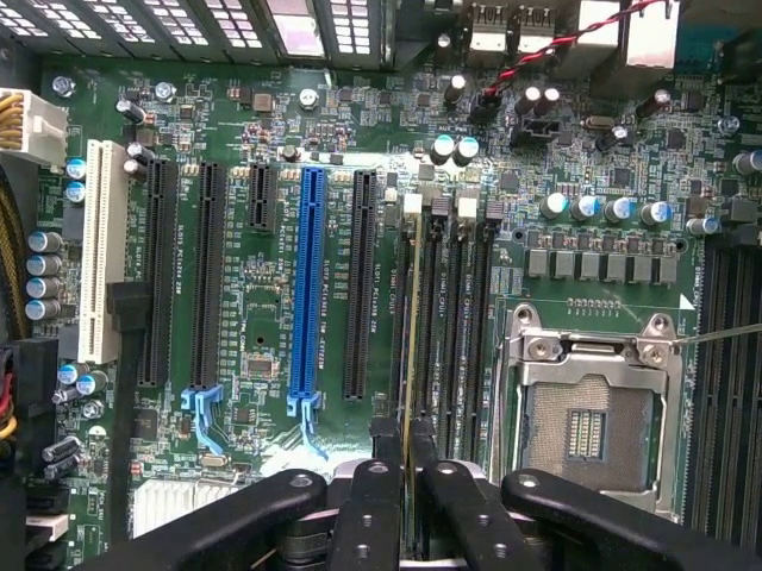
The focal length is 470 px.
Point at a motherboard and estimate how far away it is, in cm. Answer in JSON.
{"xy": [355, 252], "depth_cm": 18.8}
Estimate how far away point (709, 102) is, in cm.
19.1
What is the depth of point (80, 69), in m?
0.191
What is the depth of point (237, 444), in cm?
19.4
